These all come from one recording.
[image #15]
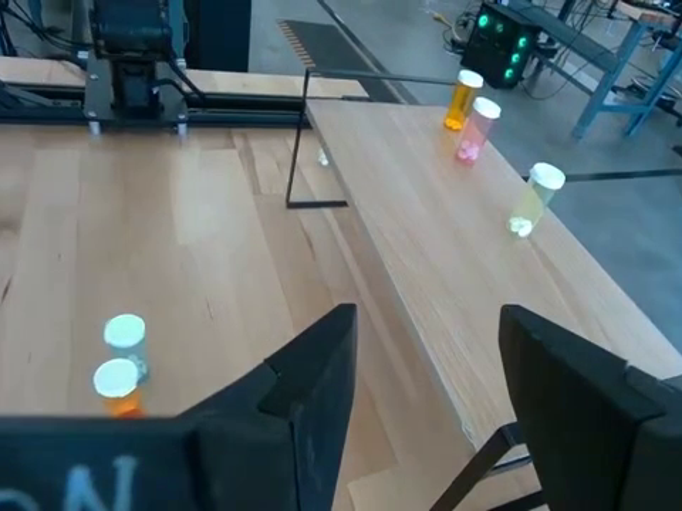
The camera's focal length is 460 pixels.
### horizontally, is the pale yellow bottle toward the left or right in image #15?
right

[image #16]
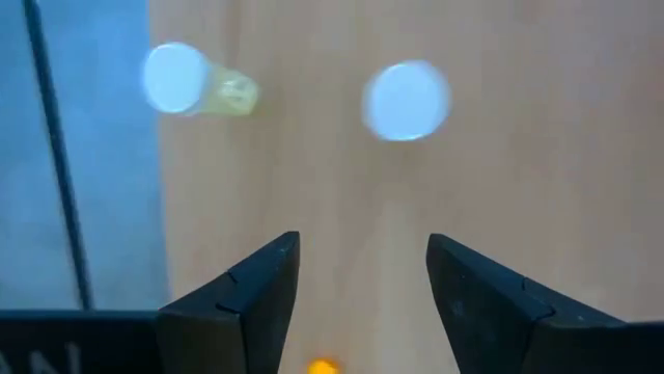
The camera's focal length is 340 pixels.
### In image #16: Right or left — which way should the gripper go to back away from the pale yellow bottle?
right

